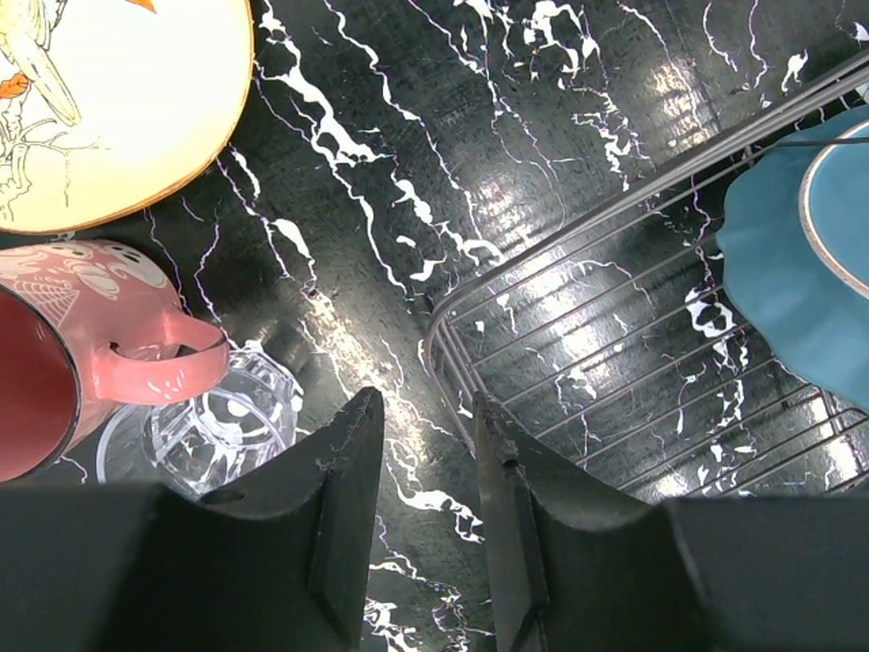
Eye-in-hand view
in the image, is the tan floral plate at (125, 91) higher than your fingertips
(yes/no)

Yes.

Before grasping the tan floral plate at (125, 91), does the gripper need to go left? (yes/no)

Yes.

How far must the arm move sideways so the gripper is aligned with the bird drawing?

7.9 inches left.

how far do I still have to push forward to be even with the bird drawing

7.4 inches.

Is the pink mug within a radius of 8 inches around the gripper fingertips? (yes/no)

Yes.

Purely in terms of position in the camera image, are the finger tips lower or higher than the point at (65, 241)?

Lower.

